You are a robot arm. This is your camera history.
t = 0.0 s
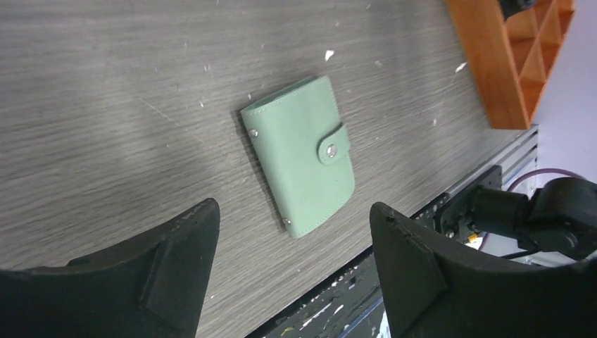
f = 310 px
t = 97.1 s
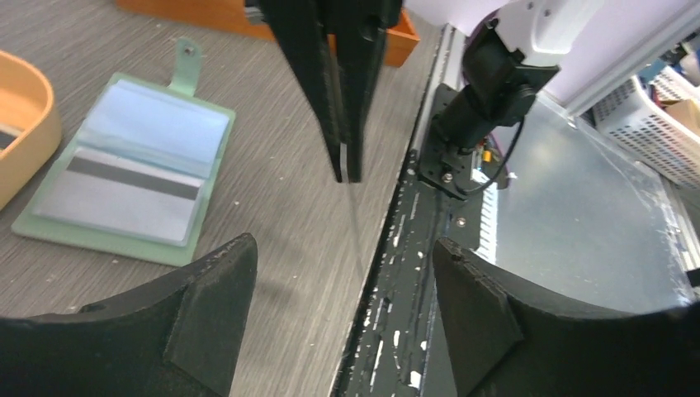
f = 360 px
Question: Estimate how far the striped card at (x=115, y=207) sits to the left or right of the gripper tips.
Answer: left 0.16 m

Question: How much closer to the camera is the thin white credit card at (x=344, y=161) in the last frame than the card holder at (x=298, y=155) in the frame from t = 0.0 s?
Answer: 0.05 m

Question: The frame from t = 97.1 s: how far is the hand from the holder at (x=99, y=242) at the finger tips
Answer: ~0.18 m

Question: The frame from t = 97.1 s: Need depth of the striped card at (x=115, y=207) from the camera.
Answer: ~0.25 m

